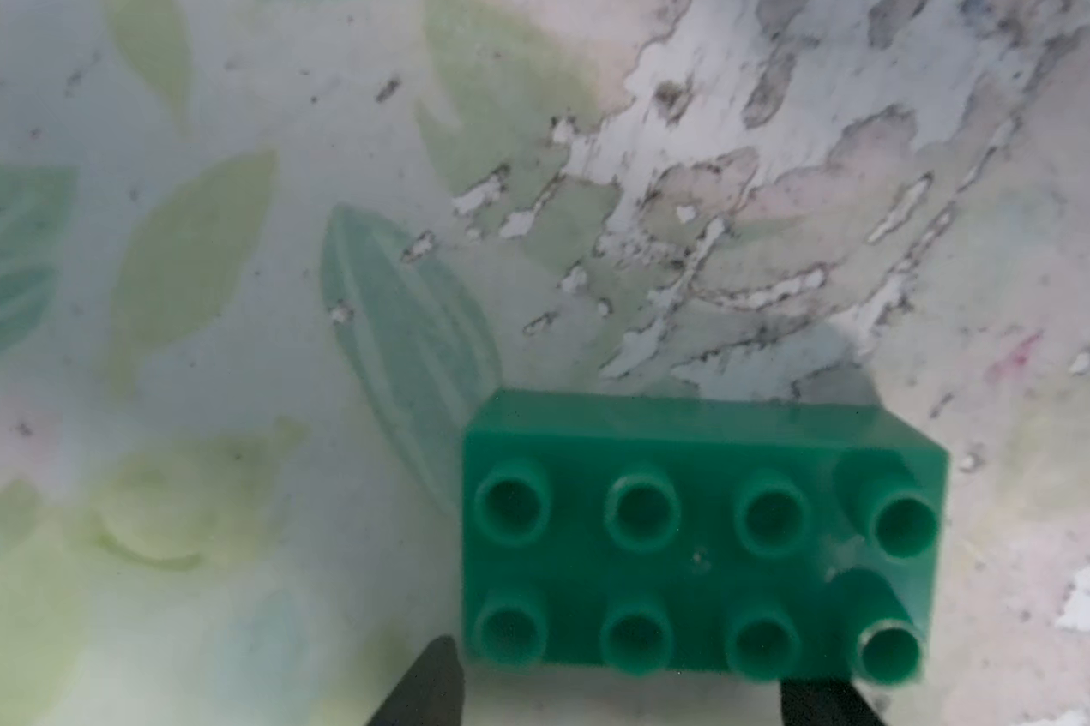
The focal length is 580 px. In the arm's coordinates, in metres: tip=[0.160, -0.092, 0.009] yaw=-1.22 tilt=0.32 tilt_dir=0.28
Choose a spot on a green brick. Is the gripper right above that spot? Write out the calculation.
Green brick: pixel (681, 535)
Going straight down, the gripper lands at: (620, 637)
Offset right in the image ~ 0.007 m
Offset up in the image ~ 0.027 m
Image right, in the arm's axes = (cos(yaw), sin(yaw)) = (cos(-1.22), sin(-1.22)) = (0.344, -0.939)
Image up, in the arm's axes = (-sin(yaw), cos(yaw)) = (0.939, 0.344)
Move = offset right * image right + offset up * image up = 0.007 * (0.344, -0.939) + 0.027 * (0.939, 0.344) = (0.028, 0.003) m
New position = tip + move = (0.160, -0.092) + (0.028, 0.003) = (0.188, -0.089) m
Distance to move = sqrt(0.028**2 + 0.003**2) = 0.028 m
Lined up (within 0.02 m)? 0.028 >= 0.02, so no
